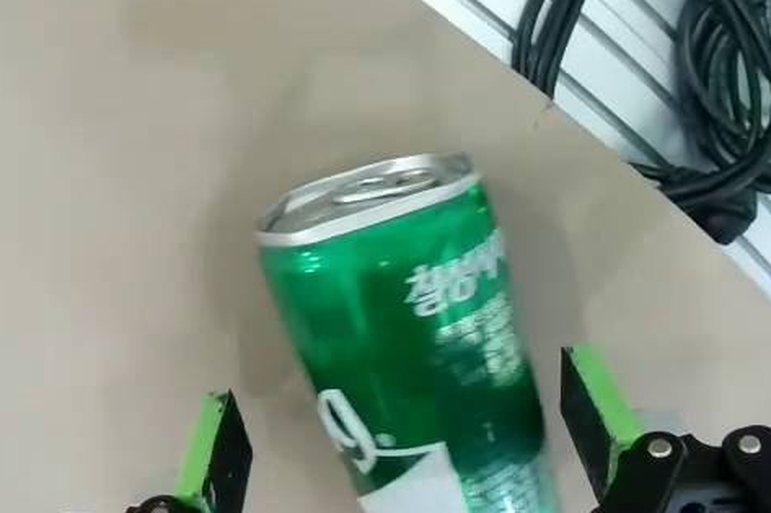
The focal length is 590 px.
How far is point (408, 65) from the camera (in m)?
0.13
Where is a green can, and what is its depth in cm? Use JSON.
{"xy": [416, 339], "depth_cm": 9.5}
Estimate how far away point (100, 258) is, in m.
0.13
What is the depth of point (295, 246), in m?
0.10
